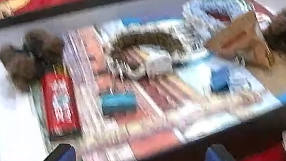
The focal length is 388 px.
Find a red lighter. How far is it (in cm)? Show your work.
Location: (60, 103)
Edge pixels: (42, 107), (75, 101)
Apparent span = sqrt((75 - 42)^2 + (107 - 101)^2) = 34 px
True span: about 2.5 cm
Depth = focal length * true span / apparent span = 388 * 2.5 / 34 = 28.5 cm
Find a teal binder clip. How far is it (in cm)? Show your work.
Location: (119, 103)
Edge pixels: (100, 105), (136, 99)
Apparent span = sqrt((136 - 100)^2 + (105 - 99)^2) = 36 px
True span: about 2.7 cm
Depth = focal length * true span / apparent span = 388 * 2.7 / 36 = 29.1 cm
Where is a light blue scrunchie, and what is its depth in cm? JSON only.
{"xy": [207, 12], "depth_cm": 39.6}
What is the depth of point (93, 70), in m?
0.338
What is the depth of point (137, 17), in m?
0.407
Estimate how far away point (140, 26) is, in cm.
39.3
